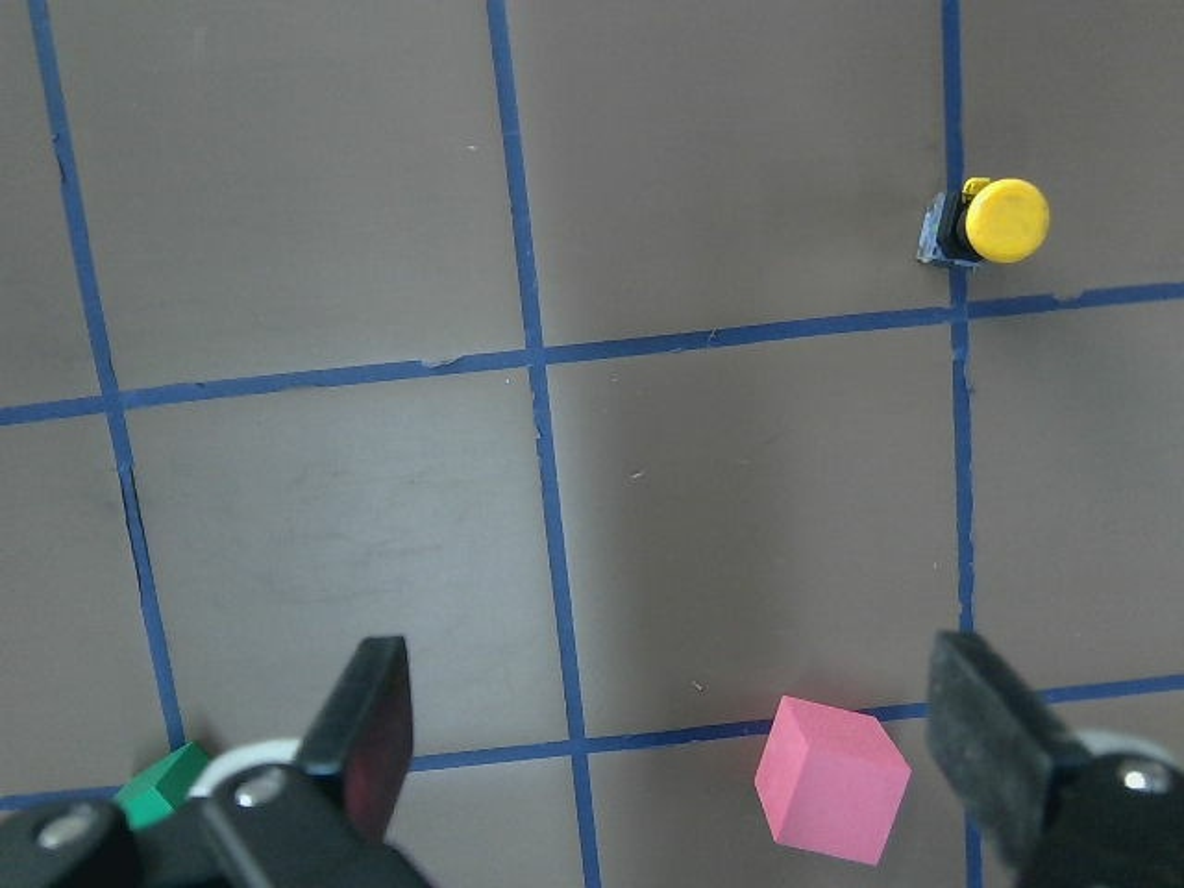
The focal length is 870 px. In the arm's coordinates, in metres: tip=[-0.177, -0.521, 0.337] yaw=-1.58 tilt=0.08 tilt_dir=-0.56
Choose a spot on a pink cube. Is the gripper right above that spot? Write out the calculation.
Pink cube: at (833, 776)
Going straight down, the gripper lands at: (617, 427)
Error right in the picture ≈ 0.111 m
Error up in the picture ≈ -0.180 m
Picture right, in the arm's axes = (cos(yaw), sin(yaw)) = (cos(-1.58), sin(-1.58)) = (-0.009, -1.000)
Picture up, in the arm's axes = (-sin(yaw), cos(yaw)) = (1.000, -0.009)
Move = error right · picture right + error up · picture up = 0.111 · (-0.009, -1.000) + (-0.180) · (1.000, -0.009) = (-0.181, -0.109) m
New position = tip + move = (-0.177, -0.521) + (-0.181, -0.109) = (-0.358, -0.630) m
Distance to move = √((-0.181)² + (-0.109)²) = 0.211 m
Lined up (within 0.02 m)? 0.211 ≥ 0.02, so no
